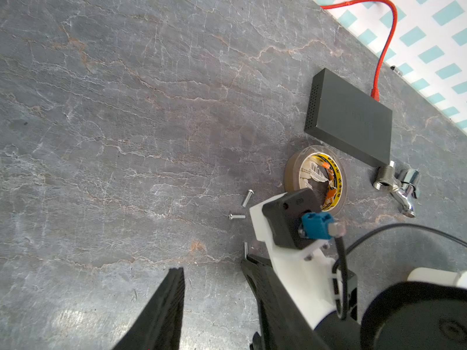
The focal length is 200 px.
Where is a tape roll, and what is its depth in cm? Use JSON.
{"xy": [301, 169], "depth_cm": 28.6}
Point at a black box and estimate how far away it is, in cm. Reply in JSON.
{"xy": [348, 119], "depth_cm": 30.9}
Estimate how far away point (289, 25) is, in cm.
33.2
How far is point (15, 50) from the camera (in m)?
0.200
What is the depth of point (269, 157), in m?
0.281
